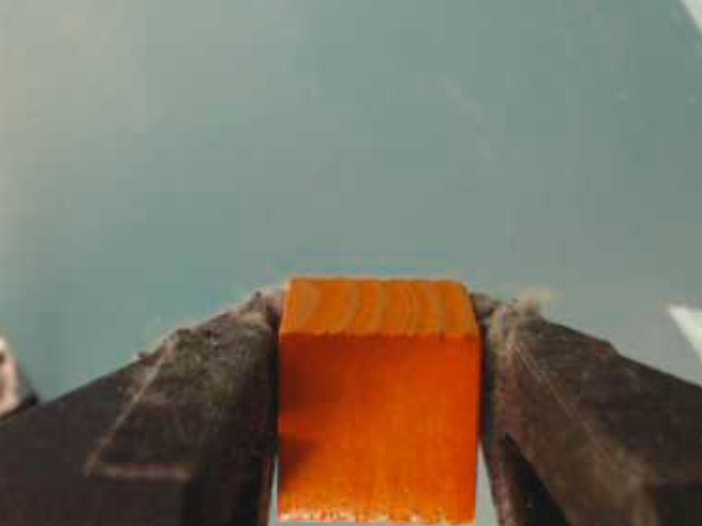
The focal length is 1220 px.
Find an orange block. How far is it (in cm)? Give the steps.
Location: (377, 354)
Endpoints: (375, 520), (381, 281)
Apparent size = sqrt((381 - 375)^2 + (520 - 281)^2) = 239 px
Actual size ≈ 2.8 cm
Distance from the camera = focal length * actual size / apparent size = 1220 * 2.8 / 239 = 14.3 cm
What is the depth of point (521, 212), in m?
0.456
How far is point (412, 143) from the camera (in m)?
0.457
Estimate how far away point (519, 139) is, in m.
0.449
